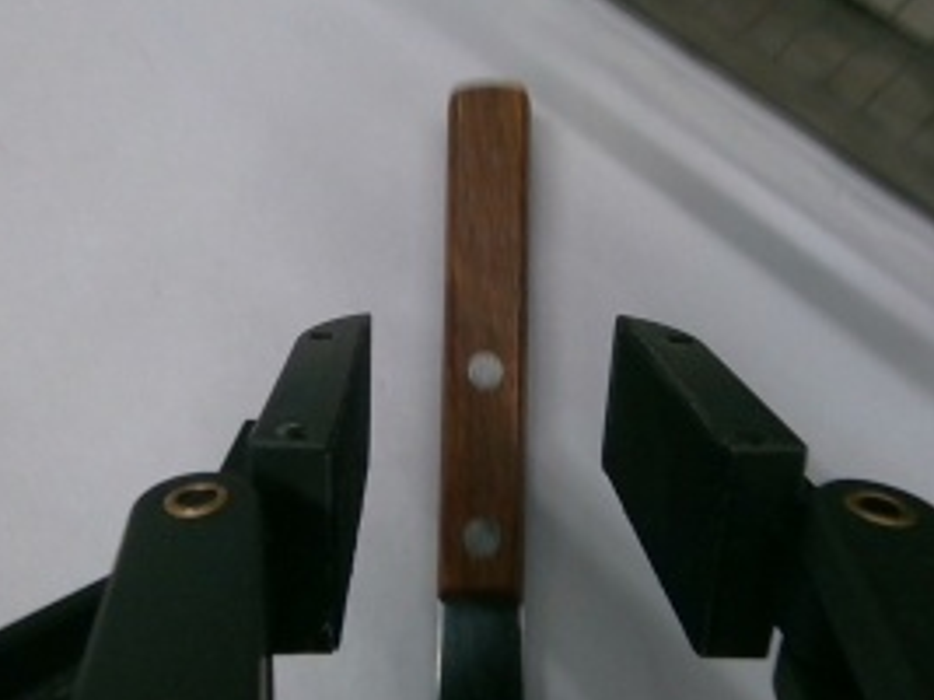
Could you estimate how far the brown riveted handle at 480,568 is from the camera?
11.7 centimeters
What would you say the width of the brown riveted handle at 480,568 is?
1.3 centimeters
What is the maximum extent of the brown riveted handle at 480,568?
9.3 centimeters
